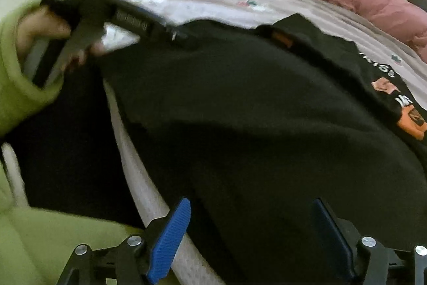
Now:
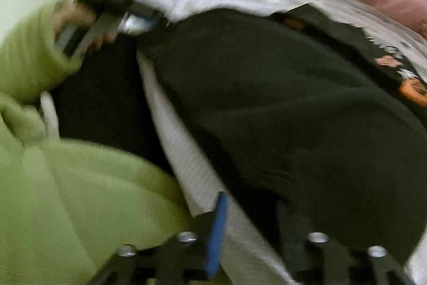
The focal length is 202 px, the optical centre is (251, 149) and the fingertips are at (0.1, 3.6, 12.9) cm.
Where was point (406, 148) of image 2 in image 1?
[404, 200]
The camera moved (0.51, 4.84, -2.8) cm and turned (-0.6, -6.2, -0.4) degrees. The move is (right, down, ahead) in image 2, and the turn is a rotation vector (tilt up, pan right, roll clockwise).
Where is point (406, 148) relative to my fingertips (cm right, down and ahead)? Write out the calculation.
Same point in image 1: (404, 200)
Lens distortion: too large to triangulate
Estimated depth ≈ 16.1 cm
Right of the camera ≈ 15.8 cm
Down from the camera ≈ -0.1 cm
From the fingertips = (right, down, depth) - fingertips = (15.8, -0.1, 16.1) - (0.1, 3.6, 12.9) = (15.7, -3.7, 3.2) cm
Would the fingertips close on that exact spot? no
